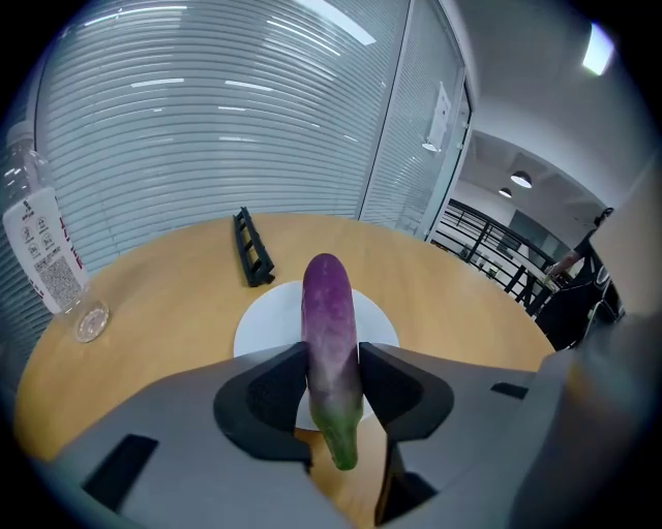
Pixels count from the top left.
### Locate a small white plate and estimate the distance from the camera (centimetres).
[268, 319], 16.4 cm

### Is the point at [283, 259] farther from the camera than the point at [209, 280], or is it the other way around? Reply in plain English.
Probably the point at [283, 259].

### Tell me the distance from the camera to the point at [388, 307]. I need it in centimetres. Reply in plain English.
Estimated at 23.0 cm.

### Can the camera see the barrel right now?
no

